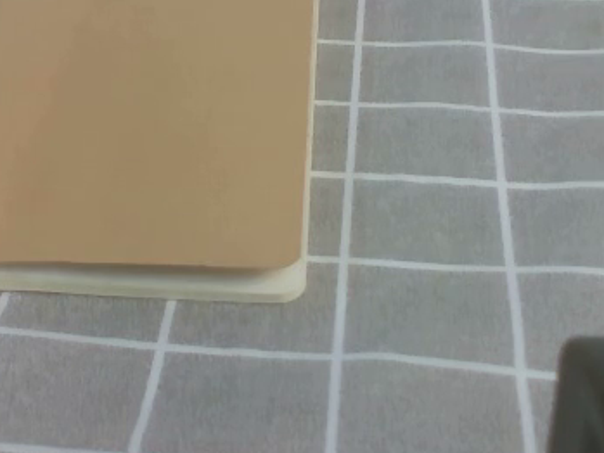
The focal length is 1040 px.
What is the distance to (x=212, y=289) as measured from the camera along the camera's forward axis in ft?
0.943

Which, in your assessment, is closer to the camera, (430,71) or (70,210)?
(70,210)

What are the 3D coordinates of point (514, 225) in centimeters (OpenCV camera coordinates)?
(6.2, 0.0, 31.3)

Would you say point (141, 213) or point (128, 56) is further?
point (128, 56)

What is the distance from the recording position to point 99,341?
0.280 m

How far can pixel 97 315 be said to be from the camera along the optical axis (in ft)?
0.939

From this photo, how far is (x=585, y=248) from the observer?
1.005 feet

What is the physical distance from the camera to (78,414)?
0.262 m

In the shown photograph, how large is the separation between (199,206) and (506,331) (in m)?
0.092

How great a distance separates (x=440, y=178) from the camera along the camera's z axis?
1.073 feet

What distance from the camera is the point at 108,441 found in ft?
0.842

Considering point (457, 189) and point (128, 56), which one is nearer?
point (457, 189)

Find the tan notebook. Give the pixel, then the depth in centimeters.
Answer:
[97,95], 34.0 centimeters

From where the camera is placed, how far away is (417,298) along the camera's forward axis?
0.957 feet

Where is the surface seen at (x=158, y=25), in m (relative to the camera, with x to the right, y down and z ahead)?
(-0.051, -0.072, 0.369)

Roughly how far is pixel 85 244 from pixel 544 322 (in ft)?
0.418

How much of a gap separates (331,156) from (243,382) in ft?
0.305

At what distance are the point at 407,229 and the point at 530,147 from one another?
56 millimetres
